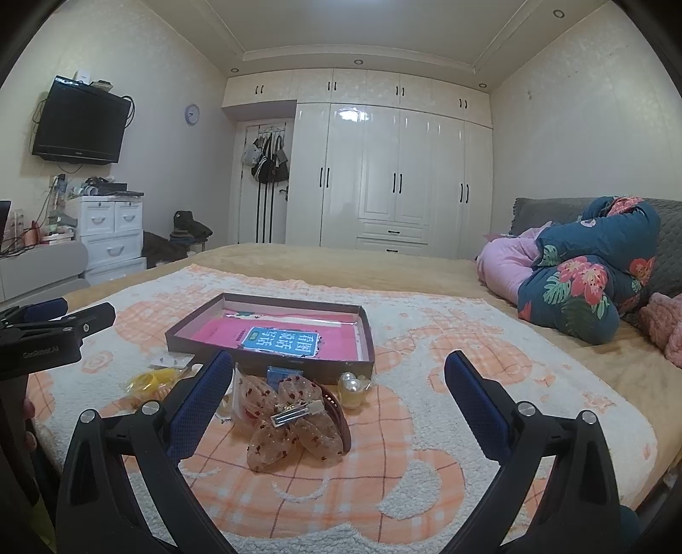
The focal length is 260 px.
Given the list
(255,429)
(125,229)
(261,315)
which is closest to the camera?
(255,429)

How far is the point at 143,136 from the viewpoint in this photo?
148.3cm

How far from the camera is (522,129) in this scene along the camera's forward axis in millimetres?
1811

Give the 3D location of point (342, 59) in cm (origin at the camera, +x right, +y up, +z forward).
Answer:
(5.1, 252.2, 218.8)

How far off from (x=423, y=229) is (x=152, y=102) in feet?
9.949

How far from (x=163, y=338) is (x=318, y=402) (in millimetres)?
324

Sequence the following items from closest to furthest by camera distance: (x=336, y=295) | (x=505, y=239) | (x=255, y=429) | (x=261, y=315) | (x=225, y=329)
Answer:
(x=255, y=429), (x=225, y=329), (x=261, y=315), (x=336, y=295), (x=505, y=239)

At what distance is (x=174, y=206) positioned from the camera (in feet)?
7.098

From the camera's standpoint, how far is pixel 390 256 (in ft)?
5.480

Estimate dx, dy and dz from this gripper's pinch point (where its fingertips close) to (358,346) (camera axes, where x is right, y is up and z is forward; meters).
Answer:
(0.033, -0.077, 0.308)

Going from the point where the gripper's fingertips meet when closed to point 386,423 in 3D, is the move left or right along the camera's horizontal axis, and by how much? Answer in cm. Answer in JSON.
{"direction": "right", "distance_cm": 5.1}

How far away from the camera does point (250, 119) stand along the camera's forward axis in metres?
3.006

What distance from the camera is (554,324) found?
0.509 m

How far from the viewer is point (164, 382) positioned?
232mm

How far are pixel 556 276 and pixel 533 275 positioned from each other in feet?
0.427

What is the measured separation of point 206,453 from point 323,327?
346 mm

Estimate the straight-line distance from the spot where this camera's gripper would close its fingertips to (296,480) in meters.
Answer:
0.134

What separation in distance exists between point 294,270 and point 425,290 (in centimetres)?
49.6

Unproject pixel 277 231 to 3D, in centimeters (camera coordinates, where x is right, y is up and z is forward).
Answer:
(-81.3, 65.5, 338.2)

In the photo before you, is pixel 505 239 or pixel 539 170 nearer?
pixel 505 239

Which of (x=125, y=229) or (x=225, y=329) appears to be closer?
(x=225, y=329)

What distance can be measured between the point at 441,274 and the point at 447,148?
2119 mm

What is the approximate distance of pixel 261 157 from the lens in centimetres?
313.6

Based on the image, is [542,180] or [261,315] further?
[542,180]

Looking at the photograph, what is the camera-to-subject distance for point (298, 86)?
246.0cm

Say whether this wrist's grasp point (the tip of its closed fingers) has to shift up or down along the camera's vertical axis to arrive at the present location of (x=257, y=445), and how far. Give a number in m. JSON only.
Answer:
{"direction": "down", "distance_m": 0.101}

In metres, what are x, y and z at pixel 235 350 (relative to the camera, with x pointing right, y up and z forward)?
(-0.133, -0.091, 0.312)
